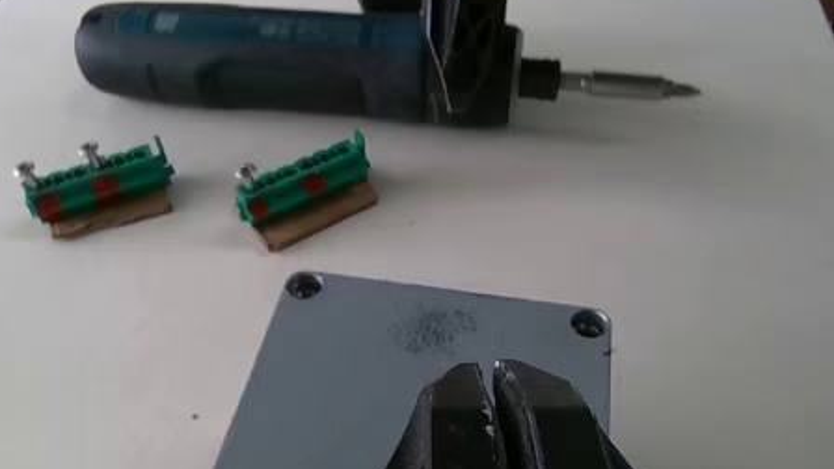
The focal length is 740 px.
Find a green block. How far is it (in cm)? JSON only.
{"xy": [287, 190], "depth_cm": 24.3}
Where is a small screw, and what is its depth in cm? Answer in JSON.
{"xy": [26, 172], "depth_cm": 23.8}
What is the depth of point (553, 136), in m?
0.282
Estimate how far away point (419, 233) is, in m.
0.251
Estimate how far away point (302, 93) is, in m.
0.275
